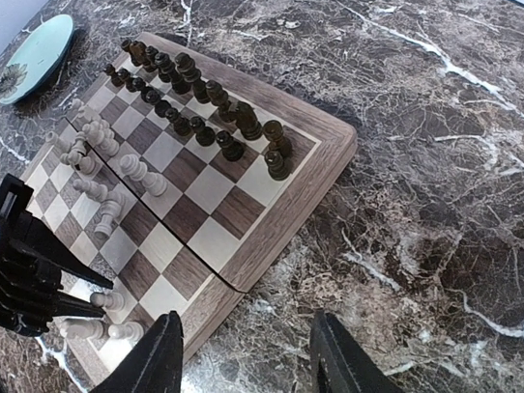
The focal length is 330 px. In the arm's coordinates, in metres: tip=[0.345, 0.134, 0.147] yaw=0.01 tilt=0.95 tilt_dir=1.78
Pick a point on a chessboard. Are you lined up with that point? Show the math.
Chessboard: pixel (189, 248)
Where the gripper would land if it went straight down: (302, 322)
Offset right in the picture ≈ -0.076 m
Offset up in the picture ≈ 0.055 m
Picture right, in the arm's axes = (cos(yaw), sin(yaw)) = (cos(0.01), sin(0.01)) = (1.000, 0.010)
Picture up, in the arm's axes = (-sin(yaw), cos(yaw)) = (-0.010, 1.000)
Move = offset right × picture right + offset up × picture up = -0.076 × (1.000, 0.010) + 0.055 × (-0.010, 1.000) = (-0.077, 0.054) m
Target = tip + move = (0.345, 0.134) + (-0.077, 0.054) = (0.268, 0.188) m
Length of the move = √((-0.077)² + 0.054²) = 0.094 m
Lined up (within 0.02 m)? 0.094 ≥ 0.02, so no
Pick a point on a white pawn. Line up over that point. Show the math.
White pawn: pixel (132, 166)
Where the gripper would land if it went straight down: (302, 322)
Offset right in the picture ≈ -0.131 m
Offset up in the picture ≈ 0.125 m
Picture right, in the arm's axes = (cos(yaw), sin(yaw)) = (cos(0.01), sin(0.01)) = (1.000, 0.010)
Picture up, in the arm's axes = (-sin(yaw), cos(yaw)) = (-0.010, 1.000)
Move = offset right × picture right + offset up × picture up = -0.131 × (1.000, 0.010) + 0.125 × (-0.010, 1.000) = (-0.132, 0.124) m
Target = tip + move = (0.345, 0.134) + (-0.132, 0.124) = (0.213, 0.258) m
Length of the move = √((-0.132)² + 0.124²) = 0.181 m
Already lined up (within 0.02 m)? 0.181 ≥ 0.02, so no
